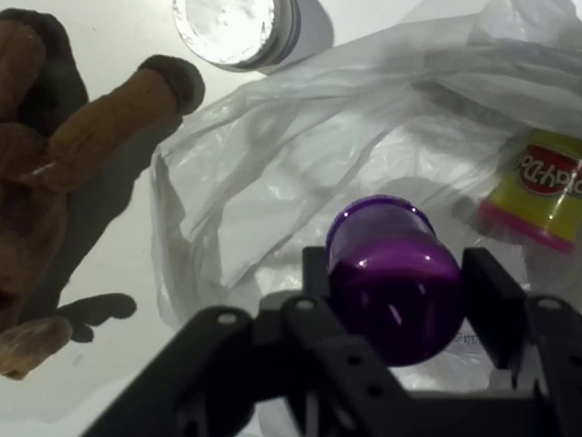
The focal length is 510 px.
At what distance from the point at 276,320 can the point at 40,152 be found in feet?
0.533

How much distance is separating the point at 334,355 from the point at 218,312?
0.109 feet

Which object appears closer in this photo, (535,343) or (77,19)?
(535,343)

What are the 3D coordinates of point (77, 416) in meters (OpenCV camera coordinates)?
(-0.153, 0.142, 0.372)

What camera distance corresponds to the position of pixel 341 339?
10.3 cm

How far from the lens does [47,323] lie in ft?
0.921

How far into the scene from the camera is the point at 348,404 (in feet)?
0.278

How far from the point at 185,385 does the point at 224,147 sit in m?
0.161

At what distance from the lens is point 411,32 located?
0.711 feet

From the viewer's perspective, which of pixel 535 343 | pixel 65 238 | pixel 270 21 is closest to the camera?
pixel 535 343

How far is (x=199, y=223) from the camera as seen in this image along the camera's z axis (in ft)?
0.842

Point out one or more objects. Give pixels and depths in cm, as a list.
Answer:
- open bag [259,212]: 26.7 cm
- pink lid [529,227]: 24.4 cm
- purple container [392,290]: 15.5 cm

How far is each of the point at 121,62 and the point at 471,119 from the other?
0.196 m

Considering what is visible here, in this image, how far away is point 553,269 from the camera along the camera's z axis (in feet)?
0.960

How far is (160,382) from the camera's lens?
0.319 feet

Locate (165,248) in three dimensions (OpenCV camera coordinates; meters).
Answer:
(-0.062, 0.015, 0.256)

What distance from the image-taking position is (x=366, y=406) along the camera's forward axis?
0.084 meters

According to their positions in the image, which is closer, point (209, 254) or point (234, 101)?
point (234, 101)
